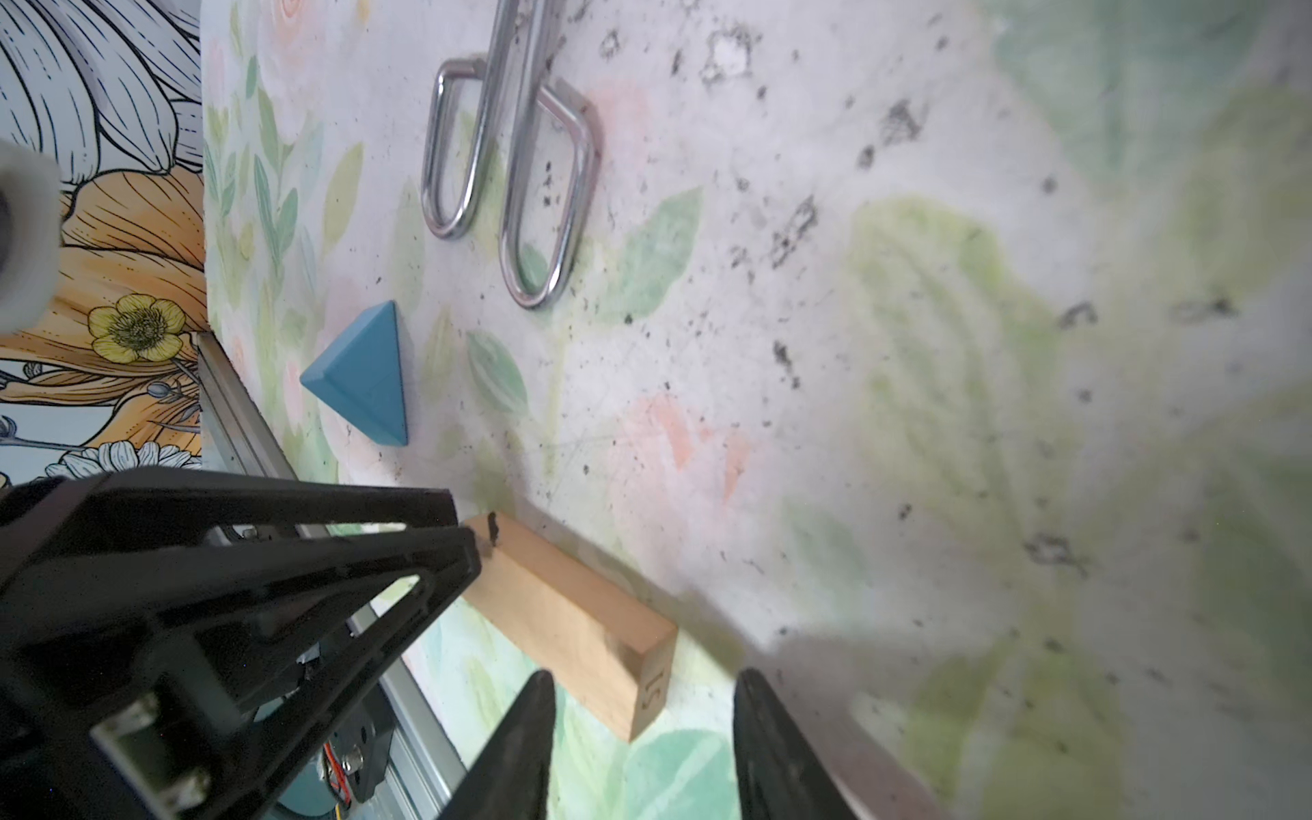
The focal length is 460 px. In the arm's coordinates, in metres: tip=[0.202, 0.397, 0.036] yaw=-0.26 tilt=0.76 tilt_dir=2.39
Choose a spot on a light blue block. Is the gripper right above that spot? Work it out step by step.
Light blue block: at (352, 377)
Going straight down, the gripper lands at: (695, 648)
Error right in the image ≈ -0.140 m
Error up in the image ≈ 0.060 m
Image right, in the arm's axes = (cos(yaw), sin(yaw)) = (cos(-0.26), sin(-0.26)) = (0.966, -0.257)
Image up, in the arm's axes = (-sin(yaw), cos(yaw)) = (0.257, 0.966)
Move = error right · image right + error up · image up = -0.140 · (0.966, -0.257) + 0.060 · (0.257, 0.966) = (-0.120, 0.094) m
New position = tip + move = (0.202, 0.397) + (-0.120, 0.094) = (0.082, 0.491) m
Length of the move = √((-0.120)² + 0.094²) = 0.152 m
Lined up (within 0.02 m)? 0.152 ≥ 0.02, so no
